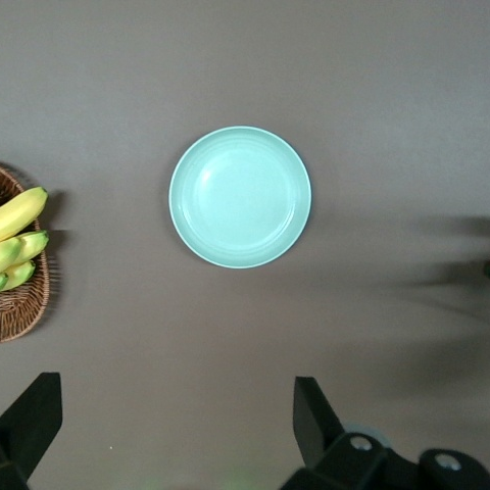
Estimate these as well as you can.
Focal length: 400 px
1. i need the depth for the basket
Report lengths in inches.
24.2
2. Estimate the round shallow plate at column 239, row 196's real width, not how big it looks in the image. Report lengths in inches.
7.8
